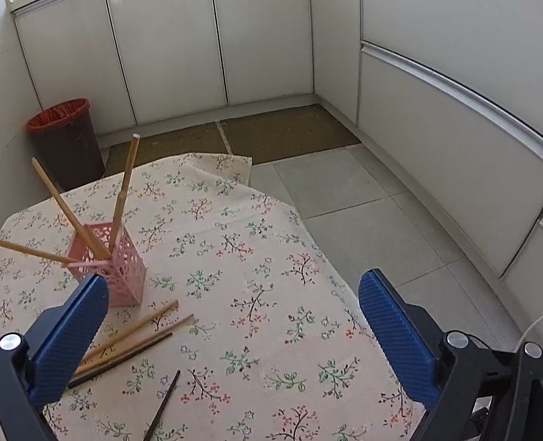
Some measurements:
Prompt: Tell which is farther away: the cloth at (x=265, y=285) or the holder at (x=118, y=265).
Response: The cloth.

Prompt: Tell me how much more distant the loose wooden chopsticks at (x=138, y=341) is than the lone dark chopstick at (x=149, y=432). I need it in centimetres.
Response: 8.2 cm.

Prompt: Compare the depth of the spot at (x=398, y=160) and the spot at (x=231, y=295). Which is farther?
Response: The spot at (x=398, y=160).

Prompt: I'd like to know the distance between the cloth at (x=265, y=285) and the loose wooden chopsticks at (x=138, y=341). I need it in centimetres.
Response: 18.0 cm.

